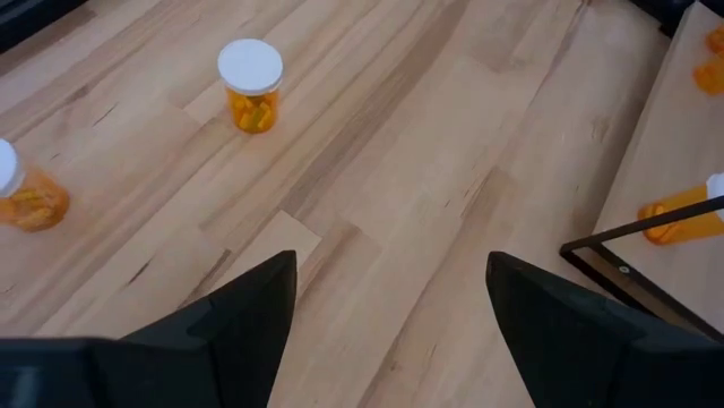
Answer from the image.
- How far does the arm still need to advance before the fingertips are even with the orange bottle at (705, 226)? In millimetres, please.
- 170 mm in the pointing direction.
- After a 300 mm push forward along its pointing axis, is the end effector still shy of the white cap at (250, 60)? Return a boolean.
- False
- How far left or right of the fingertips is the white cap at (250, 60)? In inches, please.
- Just about 3.7 in to the left.
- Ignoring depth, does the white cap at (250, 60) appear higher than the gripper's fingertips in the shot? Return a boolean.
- True.
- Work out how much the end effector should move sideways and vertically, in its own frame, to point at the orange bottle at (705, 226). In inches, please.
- It's 10.2 in to the right and 2.2 in down in the gripper's frame.
